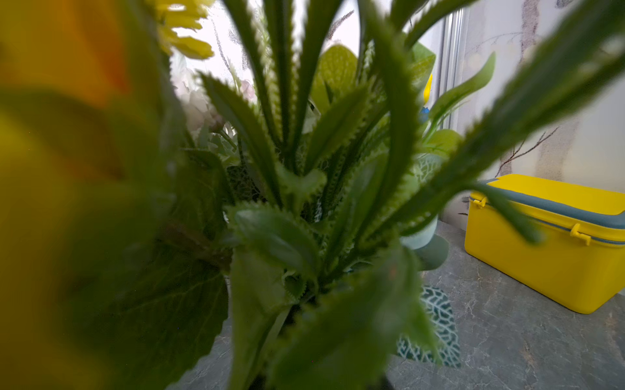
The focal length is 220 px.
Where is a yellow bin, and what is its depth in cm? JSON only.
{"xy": [574, 268], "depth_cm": 33.9}
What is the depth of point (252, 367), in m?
0.061
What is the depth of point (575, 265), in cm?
33.6
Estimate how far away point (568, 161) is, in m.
0.445
